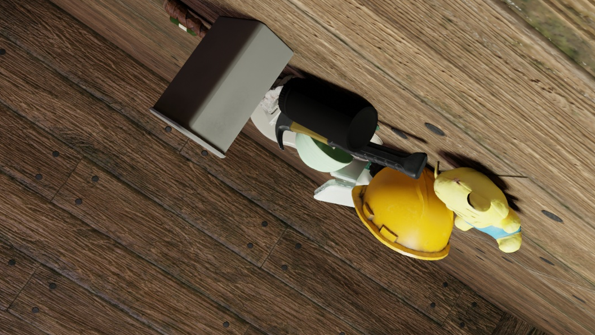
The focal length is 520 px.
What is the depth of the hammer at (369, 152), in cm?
97.8
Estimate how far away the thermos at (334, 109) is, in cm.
95.8
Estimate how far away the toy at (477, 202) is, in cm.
89.7
